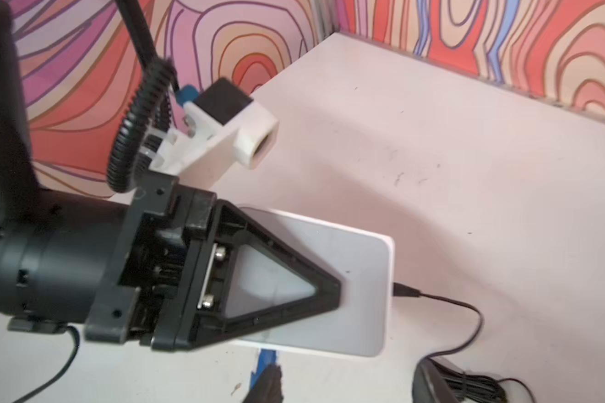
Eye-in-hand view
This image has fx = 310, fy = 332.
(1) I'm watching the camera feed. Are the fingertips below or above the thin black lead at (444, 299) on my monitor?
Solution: below
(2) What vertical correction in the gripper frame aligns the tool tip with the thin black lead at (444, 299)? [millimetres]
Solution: down by 113 millimetres
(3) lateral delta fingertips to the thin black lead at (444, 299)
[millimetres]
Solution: right by 96 millimetres
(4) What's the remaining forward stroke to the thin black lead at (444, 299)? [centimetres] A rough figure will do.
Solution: 15 centimetres
